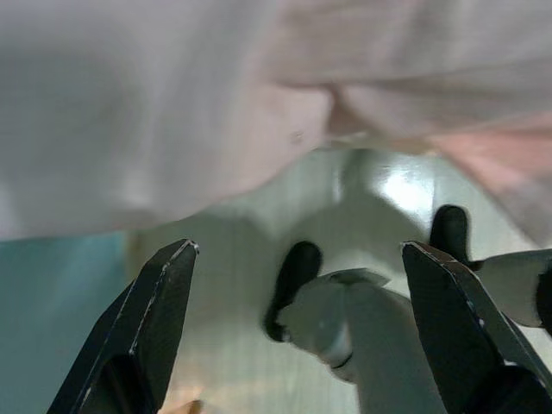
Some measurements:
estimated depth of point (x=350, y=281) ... 33.5 cm
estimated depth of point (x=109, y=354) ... 6.6 cm
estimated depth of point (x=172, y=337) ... 8.8 cm
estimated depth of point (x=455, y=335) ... 8.0 cm
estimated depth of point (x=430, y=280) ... 9.5 cm
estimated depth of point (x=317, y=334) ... 33.2 cm
